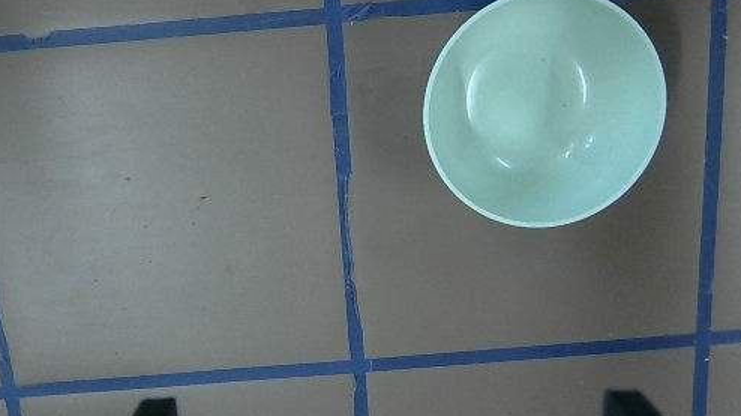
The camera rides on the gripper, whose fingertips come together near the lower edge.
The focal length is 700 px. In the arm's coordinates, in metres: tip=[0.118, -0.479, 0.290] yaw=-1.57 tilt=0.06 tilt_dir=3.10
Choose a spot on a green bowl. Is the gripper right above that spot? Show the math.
Green bowl: pixel (546, 98)
Spot straight below the gripper: (354, 169)
Offset right in the picture ≈ 0.121 m
Offset up in the picture ≈ 0.045 m
Picture right, in the arm's axes = (cos(yaw), sin(yaw)) = (cos(-1.57), sin(-1.57)) = (0.001, -1.000)
Picture up, in the arm's axes = (-sin(yaw), cos(yaw)) = (1.000, 0.001)
Move = offset right × picture right + offset up × picture up = 0.121 × (0.001, -1.000) + 0.045 × (1.000, 0.001) = (0.045, -0.121) m
Target = tip + move = (0.118, -0.479) + (0.045, -0.121) = (0.163, -0.600) m
Length of the move = √(0.045² + (-0.121)²) = 0.129 m
Lined up (within 0.02 m)? 0.129 ≥ 0.02, so no
